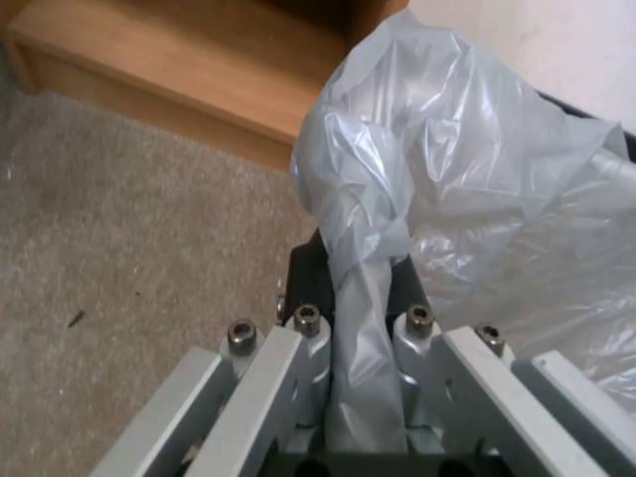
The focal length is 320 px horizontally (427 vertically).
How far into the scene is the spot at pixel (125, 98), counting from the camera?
15.3 in, roughly.
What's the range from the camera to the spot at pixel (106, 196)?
About 14.4 in.
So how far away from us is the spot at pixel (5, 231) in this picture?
Close to 12.7 in.
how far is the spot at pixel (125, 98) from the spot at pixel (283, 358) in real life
It's about 16.1 in.
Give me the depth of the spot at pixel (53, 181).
About 14.0 in.
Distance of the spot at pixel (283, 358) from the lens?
The spot at pixel (283, 358) sits about 3.2 in away.
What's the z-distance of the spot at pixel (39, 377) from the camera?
Looks like 11.3 in.
